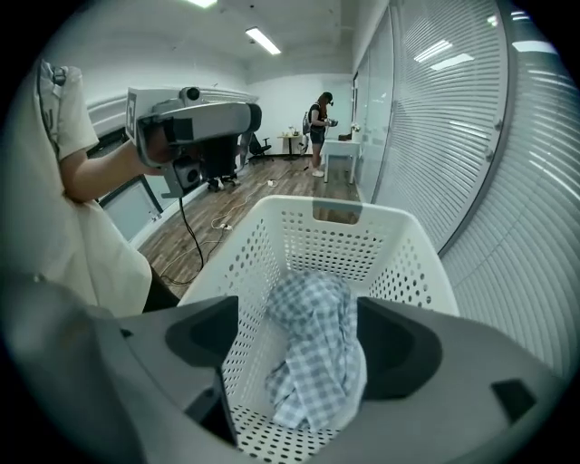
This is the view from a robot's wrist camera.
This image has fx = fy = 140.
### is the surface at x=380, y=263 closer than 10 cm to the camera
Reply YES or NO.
NO

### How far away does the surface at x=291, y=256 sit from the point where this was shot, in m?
Roughly 0.302 m from the viewpoint.

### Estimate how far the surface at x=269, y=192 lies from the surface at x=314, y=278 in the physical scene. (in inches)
The distance is about 88.5 in.

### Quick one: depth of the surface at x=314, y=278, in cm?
Around 27.0 cm.

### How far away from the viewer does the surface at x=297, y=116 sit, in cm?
Roughly 324.7 cm.

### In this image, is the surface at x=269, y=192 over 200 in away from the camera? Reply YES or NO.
NO

